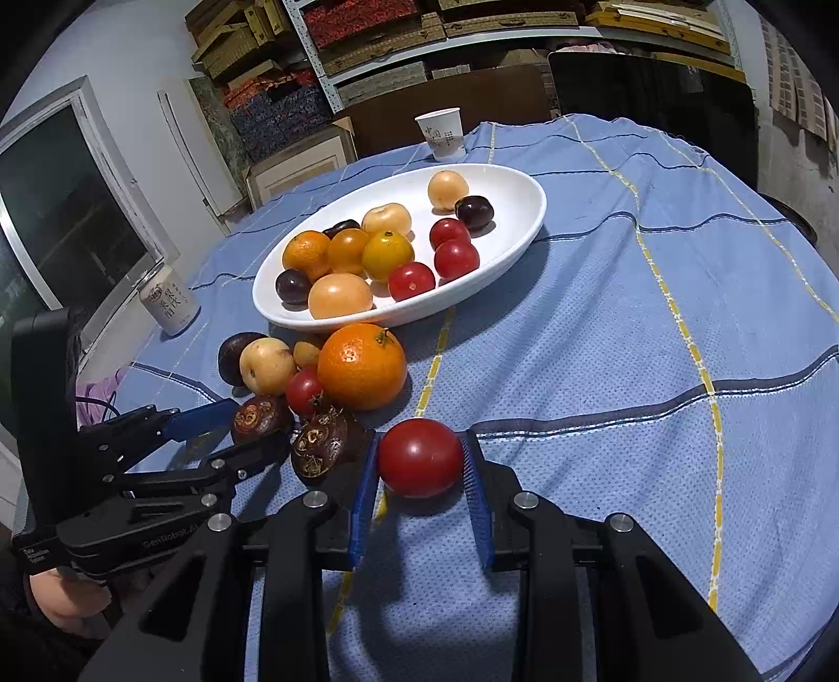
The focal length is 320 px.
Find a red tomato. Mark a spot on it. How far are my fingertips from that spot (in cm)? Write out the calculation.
Where the fingertips would meet: at (424, 447), depth: about 12.9 cm
Red tomato: at (421, 458), depth: about 10.8 cm
Forward = object depth - fingertip depth = 10.8 - 12.9 = -2.1 cm
Right of the fingertips: about -0.1 cm
Down from the fingertips: about -0.2 cm
Total distance = sqrt(forward^2 + right^2 + down^2) = sqrt((-2.1)^2 + (-0.1)^2 + (-0.2)^2) = 2.1 cm
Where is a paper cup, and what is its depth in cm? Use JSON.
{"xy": [442, 134], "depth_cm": 40.9}
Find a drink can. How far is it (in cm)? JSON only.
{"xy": [169, 305], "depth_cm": 31.7}
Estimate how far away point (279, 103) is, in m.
1.099
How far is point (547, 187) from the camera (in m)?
0.291
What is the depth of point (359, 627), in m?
0.095
